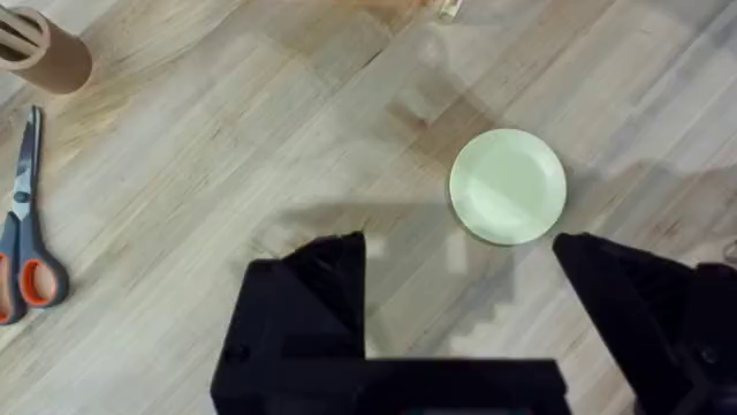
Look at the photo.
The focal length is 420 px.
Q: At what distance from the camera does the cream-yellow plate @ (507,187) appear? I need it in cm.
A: 41.5
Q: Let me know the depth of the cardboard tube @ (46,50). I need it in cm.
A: 36.9
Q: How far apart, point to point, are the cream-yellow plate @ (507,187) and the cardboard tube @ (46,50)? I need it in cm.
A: 44.0
